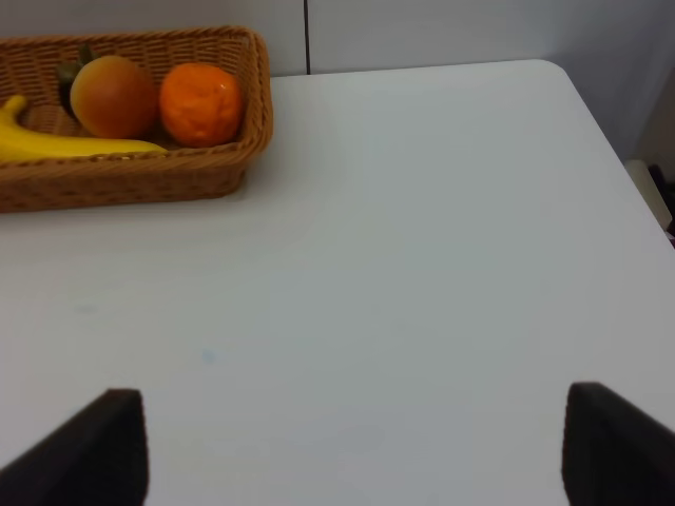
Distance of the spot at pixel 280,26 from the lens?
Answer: 60.8 centimeters
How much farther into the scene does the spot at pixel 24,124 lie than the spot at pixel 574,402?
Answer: 46.4 centimeters
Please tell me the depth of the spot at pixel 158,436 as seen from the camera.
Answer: 37.4 centimeters
